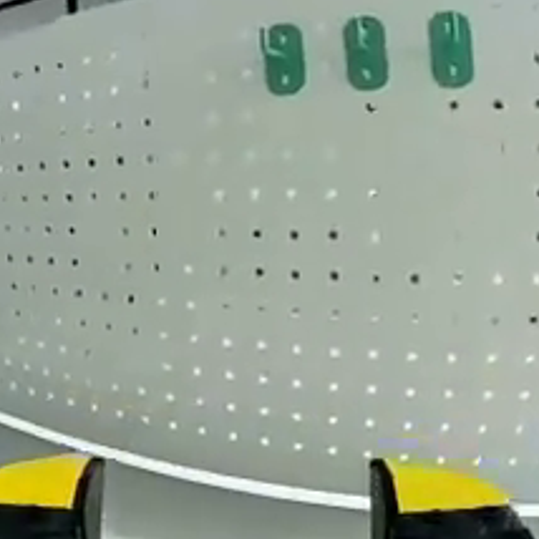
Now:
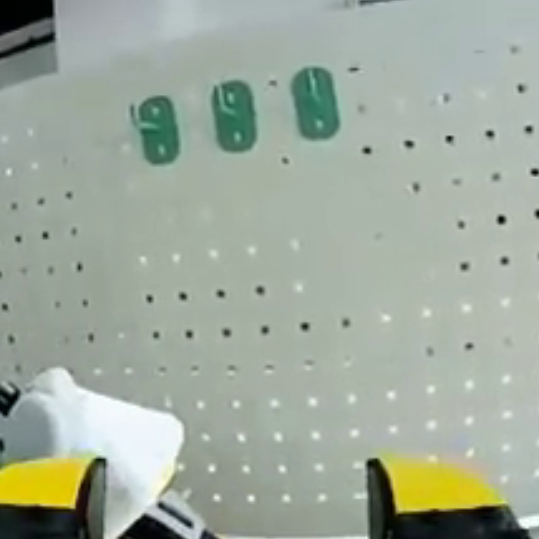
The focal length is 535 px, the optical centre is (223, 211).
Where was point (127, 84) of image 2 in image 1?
[222, 12]
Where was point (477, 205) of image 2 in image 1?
out of view
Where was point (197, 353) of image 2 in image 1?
[264, 293]
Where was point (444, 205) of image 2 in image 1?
[530, 171]
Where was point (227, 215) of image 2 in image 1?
[310, 155]
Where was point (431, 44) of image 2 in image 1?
[532, 4]
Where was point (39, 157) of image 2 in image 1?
[120, 80]
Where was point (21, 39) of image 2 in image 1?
out of view
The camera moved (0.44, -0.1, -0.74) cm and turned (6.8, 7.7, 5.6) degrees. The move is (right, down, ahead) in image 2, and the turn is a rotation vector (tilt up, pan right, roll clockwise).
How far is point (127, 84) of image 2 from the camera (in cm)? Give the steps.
Match in image 1: (222, 12)
Lens distortion: too large to triangulate
Depth ≈ 34.9 cm
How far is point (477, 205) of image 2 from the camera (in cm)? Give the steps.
Match in image 1: out of view, so can't triangulate
Depth ≈ 29.5 cm
